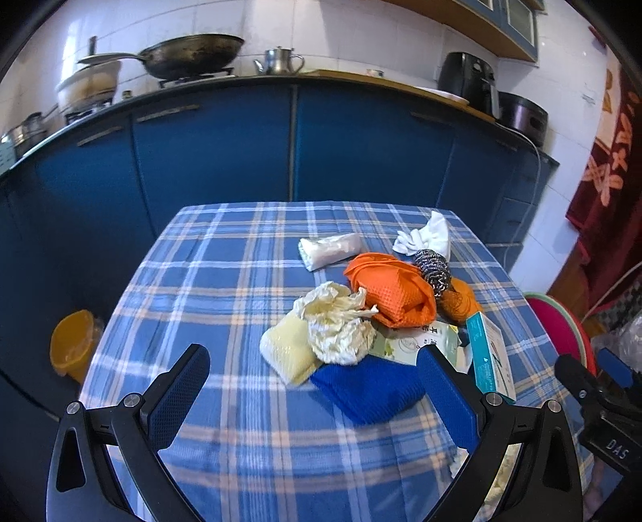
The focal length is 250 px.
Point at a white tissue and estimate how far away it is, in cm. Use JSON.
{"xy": [340, 337], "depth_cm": 16.2}
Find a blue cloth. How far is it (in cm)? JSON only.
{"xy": [373, 390], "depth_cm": 14.8}
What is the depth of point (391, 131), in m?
0.528
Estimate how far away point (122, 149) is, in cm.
38.7
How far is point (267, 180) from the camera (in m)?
0.553
